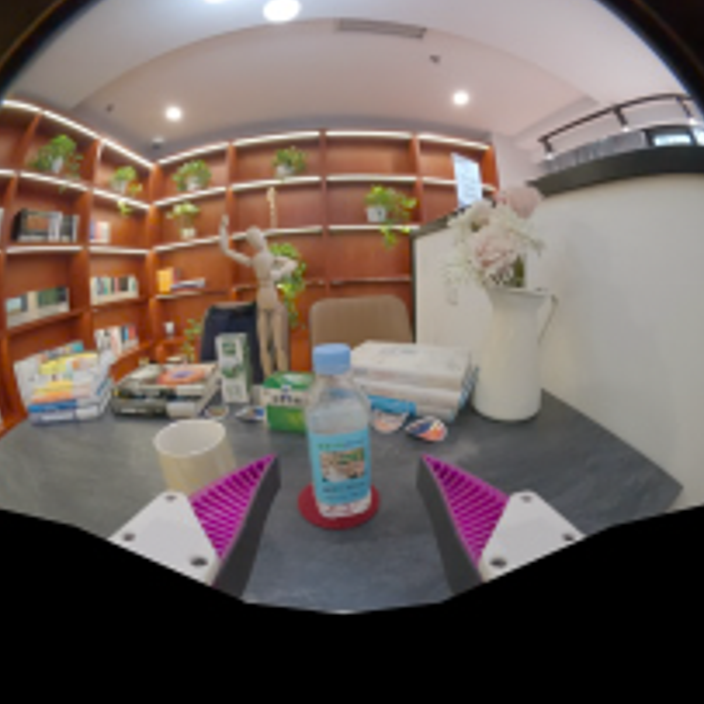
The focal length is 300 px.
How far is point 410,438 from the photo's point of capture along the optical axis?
0.427 m

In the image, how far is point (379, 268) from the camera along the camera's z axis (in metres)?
2.518

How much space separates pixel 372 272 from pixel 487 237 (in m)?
2.210

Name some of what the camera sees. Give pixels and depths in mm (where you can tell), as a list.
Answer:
- grey table [95, 473]
- chair [362, 317]: 1152 mm
- pale cup [189, 452]
- clear water bottle [338, 435]

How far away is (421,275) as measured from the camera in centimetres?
133.2

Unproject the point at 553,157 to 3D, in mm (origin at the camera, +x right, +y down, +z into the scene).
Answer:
(1894, -1764, 1859)

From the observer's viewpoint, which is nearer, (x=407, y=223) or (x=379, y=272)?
(x=407, y=223)

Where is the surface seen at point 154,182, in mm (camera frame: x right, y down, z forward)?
(-1767, -1499, 1939)

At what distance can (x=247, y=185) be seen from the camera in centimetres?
209.0

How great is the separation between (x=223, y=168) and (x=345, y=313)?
2118 millimetres

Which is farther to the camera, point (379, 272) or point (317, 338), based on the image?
point (379, 272)

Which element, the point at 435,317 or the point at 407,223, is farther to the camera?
the point at 407,223

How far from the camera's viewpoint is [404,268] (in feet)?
8.313

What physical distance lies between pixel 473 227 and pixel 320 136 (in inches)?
88.08

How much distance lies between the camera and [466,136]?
2.108m

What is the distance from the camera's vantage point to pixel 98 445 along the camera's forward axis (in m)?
0.353

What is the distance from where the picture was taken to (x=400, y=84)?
1.497 meters

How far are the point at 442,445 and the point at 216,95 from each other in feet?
8.021
